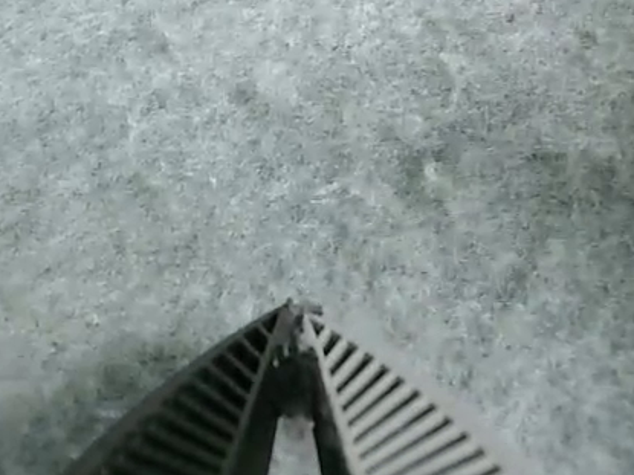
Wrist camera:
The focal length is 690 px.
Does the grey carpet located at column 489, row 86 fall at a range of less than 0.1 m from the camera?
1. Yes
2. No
2

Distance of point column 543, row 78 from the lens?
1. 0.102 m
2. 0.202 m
2

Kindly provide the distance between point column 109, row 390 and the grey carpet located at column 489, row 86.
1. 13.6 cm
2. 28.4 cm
1

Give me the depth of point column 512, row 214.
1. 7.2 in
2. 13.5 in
1

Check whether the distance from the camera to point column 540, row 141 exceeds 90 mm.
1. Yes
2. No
1

